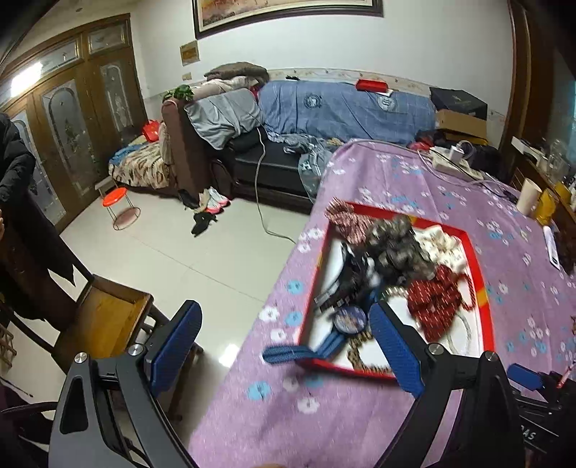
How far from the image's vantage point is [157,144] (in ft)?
6.507

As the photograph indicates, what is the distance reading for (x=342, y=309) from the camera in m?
0.241

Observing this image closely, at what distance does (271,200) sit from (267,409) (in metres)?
1.578

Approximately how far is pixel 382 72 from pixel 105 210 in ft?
10.194

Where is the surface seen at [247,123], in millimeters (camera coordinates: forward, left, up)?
(1510, 301, 900)

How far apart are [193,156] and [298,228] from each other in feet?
3.121

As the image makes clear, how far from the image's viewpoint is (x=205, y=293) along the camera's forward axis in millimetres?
1164

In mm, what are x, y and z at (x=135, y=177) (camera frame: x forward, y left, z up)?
(1858, 1590, 670)

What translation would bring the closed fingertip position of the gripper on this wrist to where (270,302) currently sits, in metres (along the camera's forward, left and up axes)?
(0.145, 0.020, -0.043)

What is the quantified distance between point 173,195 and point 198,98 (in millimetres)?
990

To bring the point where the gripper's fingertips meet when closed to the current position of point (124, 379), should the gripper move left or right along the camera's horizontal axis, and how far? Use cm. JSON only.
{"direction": "left", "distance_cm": 5.4}

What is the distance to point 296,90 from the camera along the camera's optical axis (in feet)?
4.905

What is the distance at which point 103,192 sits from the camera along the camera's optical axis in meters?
2.105

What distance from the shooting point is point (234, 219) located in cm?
158.1

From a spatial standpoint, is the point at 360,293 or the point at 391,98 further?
the point at 391,98

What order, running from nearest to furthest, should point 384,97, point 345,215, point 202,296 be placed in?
point 345,215, point 202,296, point 384,97

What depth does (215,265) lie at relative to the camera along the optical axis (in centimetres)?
130.1

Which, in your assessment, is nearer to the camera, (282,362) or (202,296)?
(282,362)

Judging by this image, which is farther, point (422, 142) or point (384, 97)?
point (384, 97)

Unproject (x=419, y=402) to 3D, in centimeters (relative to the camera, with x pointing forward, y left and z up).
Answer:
(4.3, -3.9, -4.8)

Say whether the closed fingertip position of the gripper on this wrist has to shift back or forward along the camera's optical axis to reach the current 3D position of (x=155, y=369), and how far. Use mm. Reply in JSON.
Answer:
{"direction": "back", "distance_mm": 71}

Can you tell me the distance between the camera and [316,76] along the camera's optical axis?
5.007ft

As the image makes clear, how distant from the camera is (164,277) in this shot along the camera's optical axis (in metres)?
1.248

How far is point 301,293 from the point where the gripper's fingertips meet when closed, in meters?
0.145

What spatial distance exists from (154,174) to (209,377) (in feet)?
5.606

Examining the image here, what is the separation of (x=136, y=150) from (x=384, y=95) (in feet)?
8.451

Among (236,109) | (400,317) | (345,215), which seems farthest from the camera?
(236,109)
